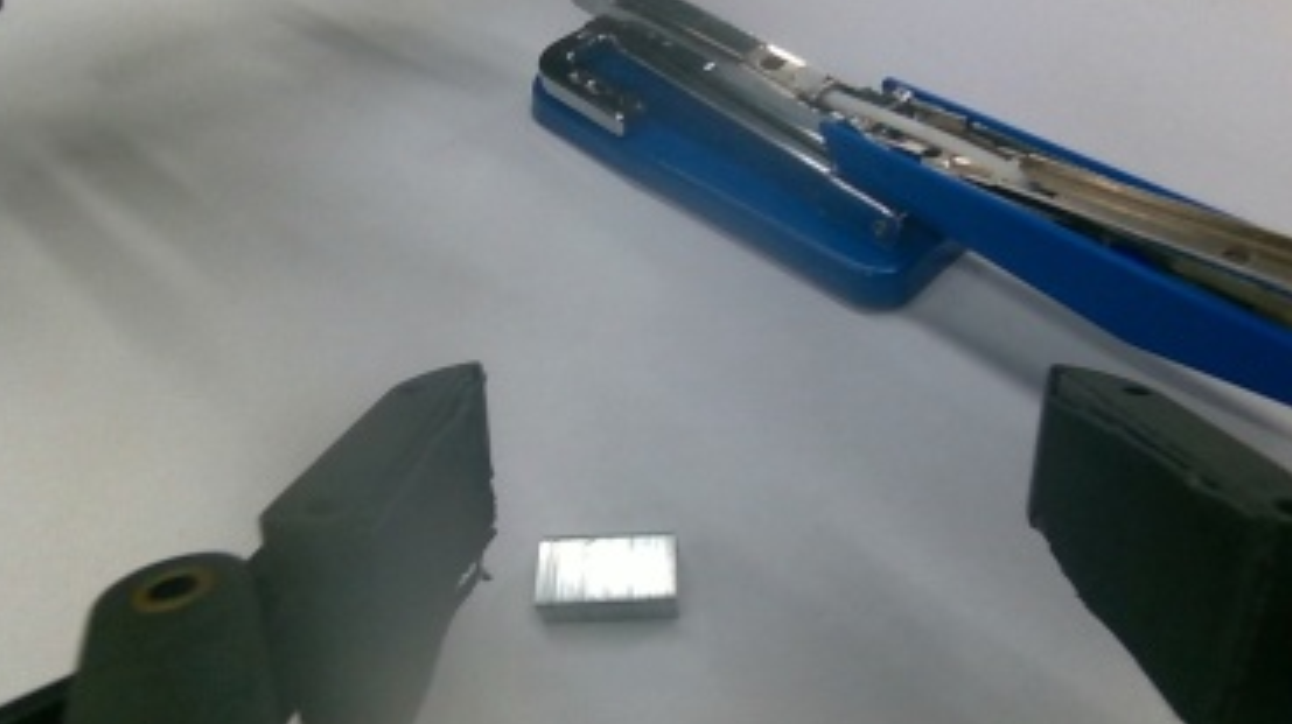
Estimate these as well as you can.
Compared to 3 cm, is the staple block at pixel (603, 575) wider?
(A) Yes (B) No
(B)

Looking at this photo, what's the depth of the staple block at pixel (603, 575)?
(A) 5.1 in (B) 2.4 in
(A)

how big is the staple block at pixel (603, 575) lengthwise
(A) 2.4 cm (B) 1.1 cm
(A)

